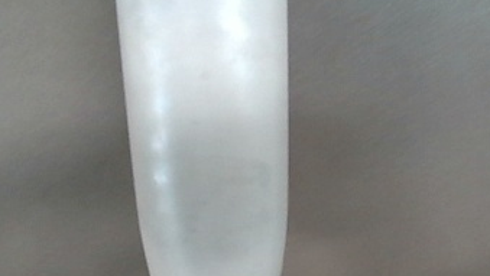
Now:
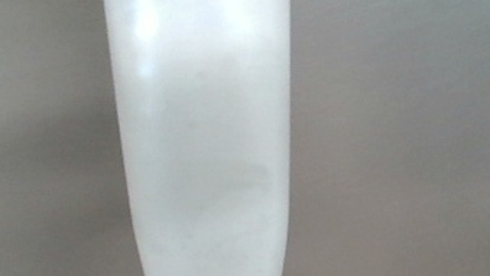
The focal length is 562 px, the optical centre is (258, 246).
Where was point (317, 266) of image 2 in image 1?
out of view
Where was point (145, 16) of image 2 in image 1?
moved
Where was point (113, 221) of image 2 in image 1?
hidden
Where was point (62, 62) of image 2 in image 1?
[75, 4]
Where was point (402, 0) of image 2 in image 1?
out of view
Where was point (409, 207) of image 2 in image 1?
out of view
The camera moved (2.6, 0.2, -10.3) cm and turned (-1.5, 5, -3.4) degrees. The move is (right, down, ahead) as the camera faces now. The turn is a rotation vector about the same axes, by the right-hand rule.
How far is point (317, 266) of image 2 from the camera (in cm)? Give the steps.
Match in image 1: out of view, so can't triangulate
Estimated depth ≈ 32.4 cm
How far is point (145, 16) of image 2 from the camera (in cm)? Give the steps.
Match in image 1: it moved, so can't triangulate
Estimated depth ≈ 12.8 cm
